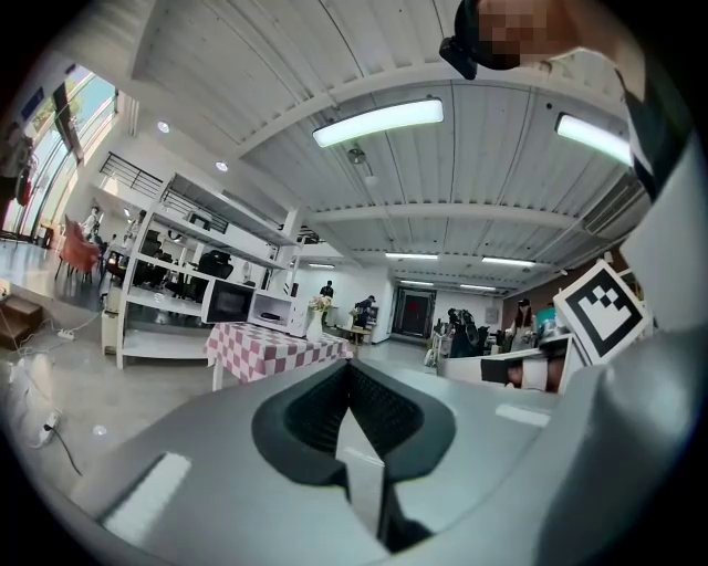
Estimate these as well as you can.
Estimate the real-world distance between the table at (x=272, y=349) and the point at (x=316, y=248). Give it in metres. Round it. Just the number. 5.3
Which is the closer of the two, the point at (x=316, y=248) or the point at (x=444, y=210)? point at (x=444, y=210)
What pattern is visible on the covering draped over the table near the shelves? It has a pink and white checkered pattern.
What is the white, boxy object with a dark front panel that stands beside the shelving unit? It appears to be a microwave oven.
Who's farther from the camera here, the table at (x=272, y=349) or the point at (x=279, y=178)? point at (x=279, y=178)
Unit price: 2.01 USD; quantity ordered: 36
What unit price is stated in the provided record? 2.01 USD
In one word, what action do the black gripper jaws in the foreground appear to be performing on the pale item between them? Gripping
